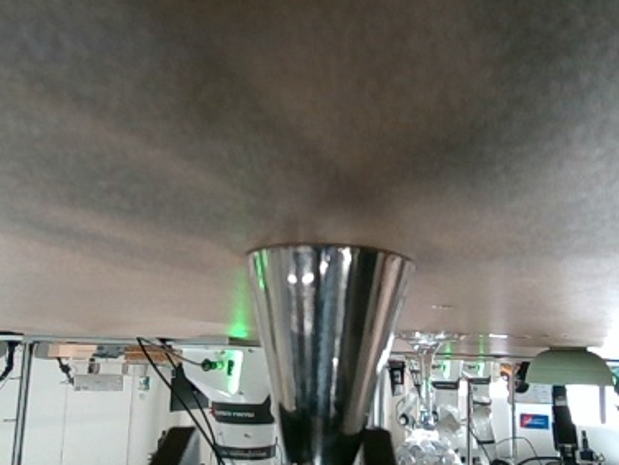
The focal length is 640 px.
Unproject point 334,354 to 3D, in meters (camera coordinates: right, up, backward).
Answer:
(0.005, -0.026, -0.136)

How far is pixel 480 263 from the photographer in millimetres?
155

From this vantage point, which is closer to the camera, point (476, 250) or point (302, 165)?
point (302, 165)

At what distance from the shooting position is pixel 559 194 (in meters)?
0.091

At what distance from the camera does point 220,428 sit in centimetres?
114.9

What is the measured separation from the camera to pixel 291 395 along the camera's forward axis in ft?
0.454

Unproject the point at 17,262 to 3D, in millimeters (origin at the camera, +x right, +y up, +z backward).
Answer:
(-85, -9, -184)

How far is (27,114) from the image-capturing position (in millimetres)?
69

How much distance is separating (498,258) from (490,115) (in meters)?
0.089

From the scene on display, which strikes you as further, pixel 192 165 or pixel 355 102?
pixel 192 165

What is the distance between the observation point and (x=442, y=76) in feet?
0.188

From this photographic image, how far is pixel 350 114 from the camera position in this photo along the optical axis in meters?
0.067

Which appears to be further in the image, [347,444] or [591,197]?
[347,444]

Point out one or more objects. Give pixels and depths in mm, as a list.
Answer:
- shiny metal measuring cup [327, 322]: 136 mm

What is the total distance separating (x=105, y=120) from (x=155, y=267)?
12.0cm

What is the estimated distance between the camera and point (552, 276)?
17.2 centimetres

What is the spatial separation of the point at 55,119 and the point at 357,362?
0.088 m
